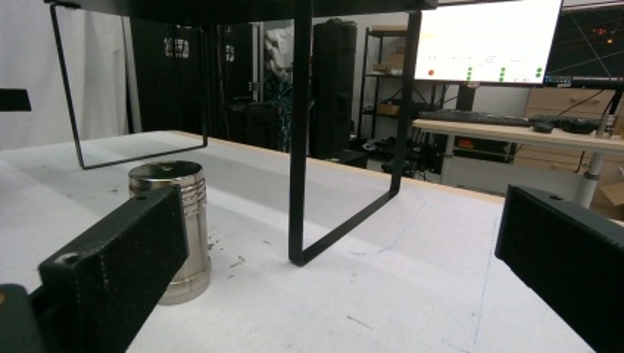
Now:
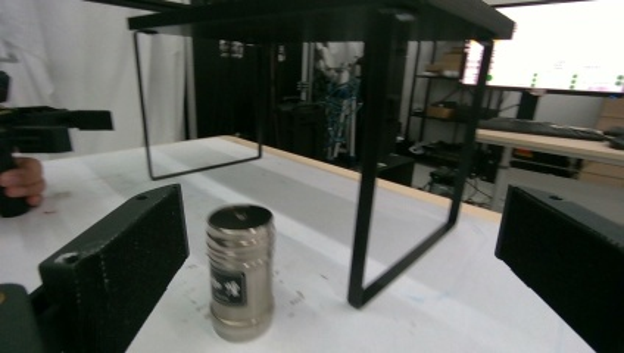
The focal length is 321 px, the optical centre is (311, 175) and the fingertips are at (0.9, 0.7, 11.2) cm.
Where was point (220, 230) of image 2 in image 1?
[142, 180]
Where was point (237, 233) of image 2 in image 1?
[161, 180]
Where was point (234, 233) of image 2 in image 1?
[158, 180]
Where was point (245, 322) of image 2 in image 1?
[177, 282]
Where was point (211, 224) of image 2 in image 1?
[132, 175]
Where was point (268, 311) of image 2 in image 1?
[203, 271]
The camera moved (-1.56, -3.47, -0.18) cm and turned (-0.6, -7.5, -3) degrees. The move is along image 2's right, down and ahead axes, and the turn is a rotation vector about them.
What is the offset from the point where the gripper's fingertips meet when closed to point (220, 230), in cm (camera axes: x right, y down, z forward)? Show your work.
Same point in image 1: (142, 180)
Lens distortion: small
Corrected for the turn = (142, 180) rotated by (0.6, 7.5, 3) degrees = (193, 169)
Shift in y = 169 - 230 = -61 px
Pixels from centre = 169 - 175 = -6 px
Depth = (focal length * move down - pixels from centre * move ahead) / shift = (321 * (-3.47) - (-6) * (-0.18)) / (-61) = (-1113.87 - 1.08) / (-61) = -1114.95 / (-61) = 18.3 cm
Right of the camera = (x - centre x) * depth / focal length = (220 - 311) * 18.3 / 321 = -5.2 cm
Down from the camera = (y - centre y) * depth / focal length = (230 - 175) * 18.3 / 321 = 3.1 cm
Offset = (right, down, depth) - fingertips = (-5.2, 3.1, 18.3) - (0.9, 0.7, 11.2) = (-6.1, 2.4, 7.1) cm
Between the fingers? no
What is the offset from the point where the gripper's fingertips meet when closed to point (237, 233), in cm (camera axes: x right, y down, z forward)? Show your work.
Same point in image 1: (161, 180)
Lens distortion: small
Corrected for the turn = (161, 180) rotated by (0.6, 7.5, 3) degrees = (210, 170)
Shift in y = 170 - 233 = -63 px
Pixels from centre = 170 - 175 = -5 px
Depth = (focal length * move down - pixels from centre * move ahead) / shift = (321 * (-3.47) - (-5) * (-0.18)) / (-63) = (-1113.87 - 0.9) / (-63) = -1114.77 / (-63) = 17.7 cm
Right of the camera = (x - centre x) * depth / focal length = (237 - 311) * 17.7 / 321 = -4.1 cm
Down from the camera = (y - centre y) * depth / focal length = (233 - 175) * 17.7 / 321 = 3.2 cm
Offset = (right, down, depth) - fingertips = (-4.1, 3.2, 17.7) - (0.9, 0.7, 11.2) = (-5.0, 2.5, 6.5) cm
Between the fingers? no
